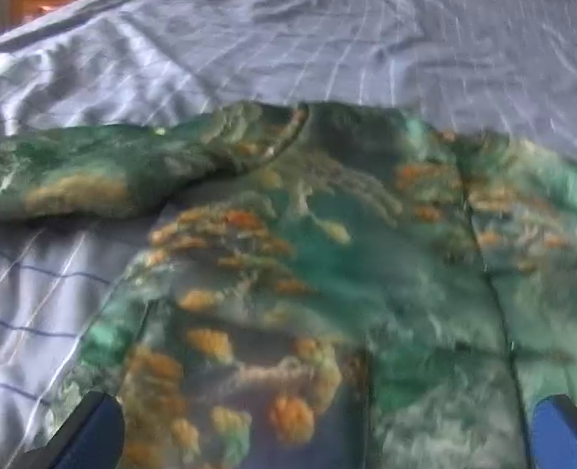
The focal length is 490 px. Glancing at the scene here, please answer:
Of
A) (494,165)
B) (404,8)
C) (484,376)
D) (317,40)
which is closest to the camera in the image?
(484,376)

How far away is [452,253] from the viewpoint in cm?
37.8

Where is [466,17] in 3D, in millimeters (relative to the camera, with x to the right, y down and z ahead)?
(563, -715, 1395)

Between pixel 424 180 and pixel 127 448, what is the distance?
378 mm

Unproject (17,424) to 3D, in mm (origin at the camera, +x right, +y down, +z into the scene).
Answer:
(-155, 103, 227)

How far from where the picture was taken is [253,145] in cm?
44.9

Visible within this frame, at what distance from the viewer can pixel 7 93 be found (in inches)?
21.96

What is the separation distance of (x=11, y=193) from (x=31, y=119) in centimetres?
22.1

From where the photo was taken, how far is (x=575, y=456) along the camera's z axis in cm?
7.9

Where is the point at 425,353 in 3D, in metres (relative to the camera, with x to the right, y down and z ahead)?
(0.083, 0.072, 0.282)

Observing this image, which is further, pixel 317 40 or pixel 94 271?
pixel 317 40

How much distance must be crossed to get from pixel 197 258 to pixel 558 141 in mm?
636

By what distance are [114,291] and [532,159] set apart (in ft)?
1.636

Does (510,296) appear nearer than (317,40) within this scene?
Yes

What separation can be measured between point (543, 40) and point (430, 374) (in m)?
1.528

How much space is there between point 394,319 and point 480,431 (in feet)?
0.305

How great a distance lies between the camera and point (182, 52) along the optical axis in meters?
0.787

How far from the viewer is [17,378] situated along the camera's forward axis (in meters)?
0.257

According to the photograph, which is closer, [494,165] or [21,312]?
[21,312]

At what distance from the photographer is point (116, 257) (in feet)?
1.141

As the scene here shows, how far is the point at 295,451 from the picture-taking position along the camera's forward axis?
22.3cm

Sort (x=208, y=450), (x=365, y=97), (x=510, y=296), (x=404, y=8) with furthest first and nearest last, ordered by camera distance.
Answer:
(x=404, y=8)
(x=365, y=97)
(x=510, y=296)
(x=208, y=450)

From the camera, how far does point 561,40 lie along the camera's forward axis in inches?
54.84
